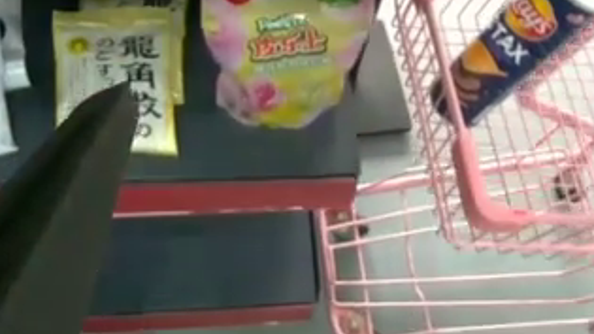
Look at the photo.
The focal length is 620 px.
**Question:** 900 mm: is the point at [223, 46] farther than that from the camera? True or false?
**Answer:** False

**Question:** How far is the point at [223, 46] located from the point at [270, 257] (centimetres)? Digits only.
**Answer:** 51.3

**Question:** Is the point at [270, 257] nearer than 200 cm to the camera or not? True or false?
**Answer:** True

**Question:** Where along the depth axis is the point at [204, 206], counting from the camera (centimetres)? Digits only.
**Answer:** 70.8

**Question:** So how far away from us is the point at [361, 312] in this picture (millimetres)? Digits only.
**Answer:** 1060

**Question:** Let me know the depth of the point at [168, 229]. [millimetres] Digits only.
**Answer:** 1048

